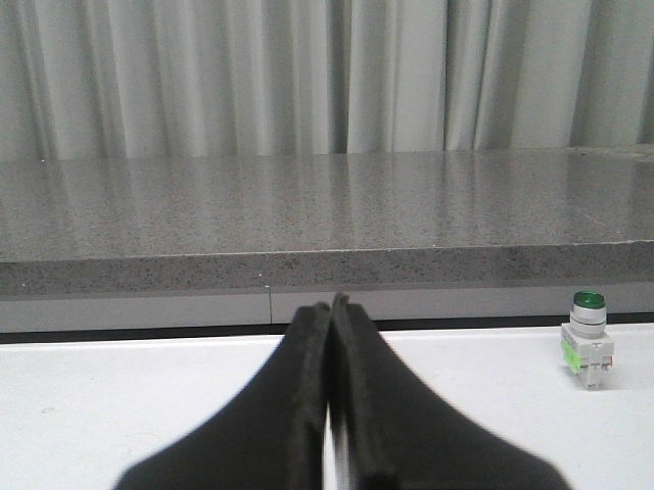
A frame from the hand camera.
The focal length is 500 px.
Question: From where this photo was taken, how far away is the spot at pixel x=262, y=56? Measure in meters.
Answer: 1.08

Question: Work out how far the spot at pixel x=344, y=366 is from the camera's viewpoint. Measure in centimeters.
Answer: 10

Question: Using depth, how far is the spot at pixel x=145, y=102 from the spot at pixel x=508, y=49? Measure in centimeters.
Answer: 81

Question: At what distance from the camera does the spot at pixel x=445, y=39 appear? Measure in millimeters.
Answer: 1062

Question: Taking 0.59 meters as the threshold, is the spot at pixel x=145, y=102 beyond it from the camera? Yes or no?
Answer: Yes

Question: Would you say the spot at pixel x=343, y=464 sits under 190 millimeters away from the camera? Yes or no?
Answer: Yes

